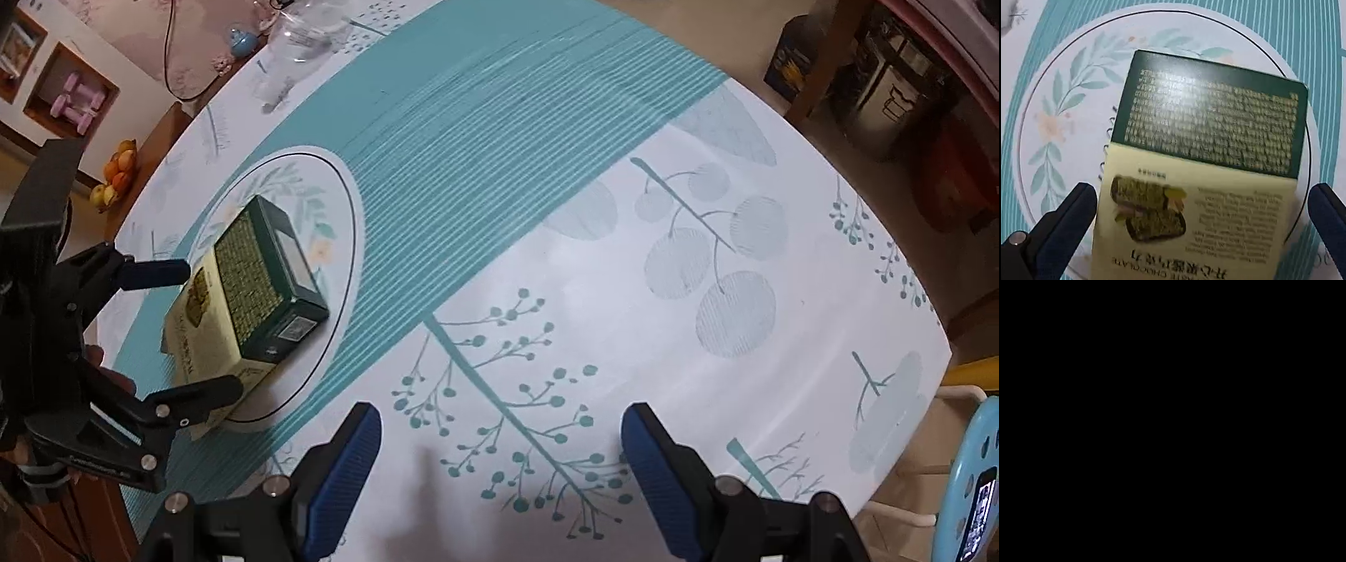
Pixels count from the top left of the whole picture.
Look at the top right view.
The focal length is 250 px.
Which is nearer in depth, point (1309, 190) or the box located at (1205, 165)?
box located at (1205, 165)
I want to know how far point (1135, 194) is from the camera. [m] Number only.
0.111
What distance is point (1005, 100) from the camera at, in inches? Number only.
6.3
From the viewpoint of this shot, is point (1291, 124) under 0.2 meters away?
yep
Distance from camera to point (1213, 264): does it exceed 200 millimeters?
nope
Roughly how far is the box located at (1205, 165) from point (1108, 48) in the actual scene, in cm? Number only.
10.0
